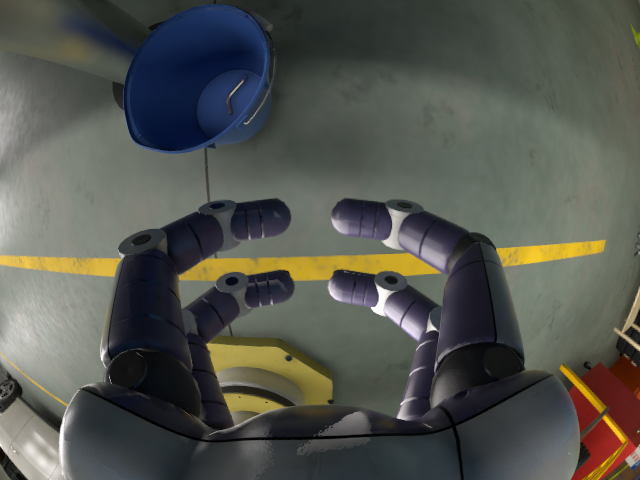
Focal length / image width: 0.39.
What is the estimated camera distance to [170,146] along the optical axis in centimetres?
35.0

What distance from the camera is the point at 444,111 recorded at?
55.7 centimetres

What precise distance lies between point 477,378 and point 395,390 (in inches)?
39.92

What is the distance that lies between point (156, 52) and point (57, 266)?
1.04m

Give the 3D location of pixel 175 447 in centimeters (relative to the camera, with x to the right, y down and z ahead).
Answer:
(-2.8, 4.0, 3.0)

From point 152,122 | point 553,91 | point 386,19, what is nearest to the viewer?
point 152,122

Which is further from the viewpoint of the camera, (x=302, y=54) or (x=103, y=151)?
(x=103, y=151)

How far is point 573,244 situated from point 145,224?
5.503 ft

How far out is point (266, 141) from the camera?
1.879 ft

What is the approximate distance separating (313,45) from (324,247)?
0.55m

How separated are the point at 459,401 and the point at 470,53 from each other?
868 mm

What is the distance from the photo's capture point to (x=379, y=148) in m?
0.59

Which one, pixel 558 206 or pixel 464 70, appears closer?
pixel 464 70

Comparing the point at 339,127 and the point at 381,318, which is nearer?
the point at 339,127

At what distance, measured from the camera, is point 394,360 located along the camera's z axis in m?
0.79

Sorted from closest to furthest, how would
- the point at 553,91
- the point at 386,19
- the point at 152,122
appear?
the point at 152,122 < the point at 386,19 < the point at 553,91

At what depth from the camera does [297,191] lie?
2.006ft

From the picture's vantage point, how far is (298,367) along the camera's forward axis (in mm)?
719

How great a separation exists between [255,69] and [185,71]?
0.17 m

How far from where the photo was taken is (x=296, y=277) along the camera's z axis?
677 mm

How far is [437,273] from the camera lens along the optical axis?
2.268 feet

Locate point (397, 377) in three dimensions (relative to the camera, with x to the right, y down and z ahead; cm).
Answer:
(29.7, 52.7, 81.4)

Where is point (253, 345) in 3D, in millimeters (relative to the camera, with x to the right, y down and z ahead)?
(-205, 325, 694)
